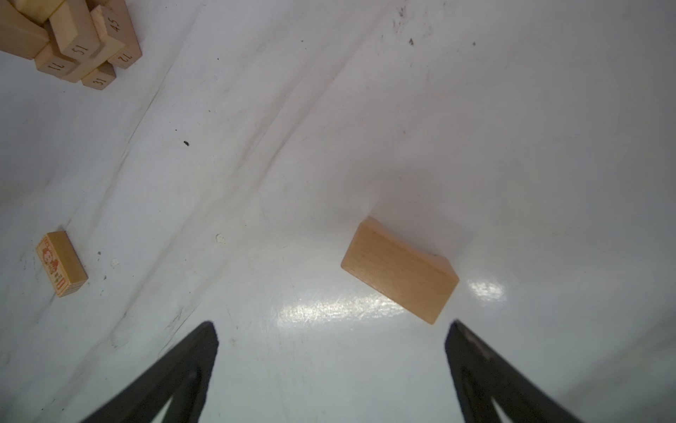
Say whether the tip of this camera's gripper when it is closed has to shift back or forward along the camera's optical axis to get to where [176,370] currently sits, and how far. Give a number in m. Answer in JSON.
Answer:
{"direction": "back", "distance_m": 0.023}

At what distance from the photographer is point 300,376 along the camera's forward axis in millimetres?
189

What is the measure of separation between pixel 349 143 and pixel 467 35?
9.1cm

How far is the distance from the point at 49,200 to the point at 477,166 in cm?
43.1

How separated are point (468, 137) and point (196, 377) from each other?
172mm

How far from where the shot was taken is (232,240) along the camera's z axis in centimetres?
20.0

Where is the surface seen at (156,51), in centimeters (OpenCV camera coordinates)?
(-15.5, -12.4, 21.0)

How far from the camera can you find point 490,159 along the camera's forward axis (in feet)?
0.464

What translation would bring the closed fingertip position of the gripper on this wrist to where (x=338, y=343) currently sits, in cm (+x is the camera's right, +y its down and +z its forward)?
(0.7, 5.0, 8.3)

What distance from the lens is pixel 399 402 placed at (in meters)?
0.167

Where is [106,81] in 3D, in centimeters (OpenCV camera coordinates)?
(-21.4, -10.6, 22.6)

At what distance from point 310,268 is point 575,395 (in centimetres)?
17.3

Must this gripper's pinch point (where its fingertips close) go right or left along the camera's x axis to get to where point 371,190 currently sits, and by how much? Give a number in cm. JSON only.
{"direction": "right", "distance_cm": 3.0}

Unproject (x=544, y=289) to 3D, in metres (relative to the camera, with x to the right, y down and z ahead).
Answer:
(0.125, 0.049, 0.138)

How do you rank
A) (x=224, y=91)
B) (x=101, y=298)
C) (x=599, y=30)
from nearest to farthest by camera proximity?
(x=599, y=30)
(x=224, y=91)
(x=101, y=298)

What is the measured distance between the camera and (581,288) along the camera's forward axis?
0.132m

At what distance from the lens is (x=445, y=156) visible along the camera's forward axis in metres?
0.148

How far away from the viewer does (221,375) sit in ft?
0.698

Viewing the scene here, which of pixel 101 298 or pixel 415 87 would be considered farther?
pixel 101 298

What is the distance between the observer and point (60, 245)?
0.835 feet

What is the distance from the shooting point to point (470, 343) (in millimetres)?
80

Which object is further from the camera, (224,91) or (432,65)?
(224,91)

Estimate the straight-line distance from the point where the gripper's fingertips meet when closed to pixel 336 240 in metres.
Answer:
0.082

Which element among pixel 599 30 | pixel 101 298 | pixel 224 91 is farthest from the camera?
pixel 101 298

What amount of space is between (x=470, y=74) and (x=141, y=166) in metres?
0.279

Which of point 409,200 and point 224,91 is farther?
point 224,91

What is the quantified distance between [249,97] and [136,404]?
0.584ft
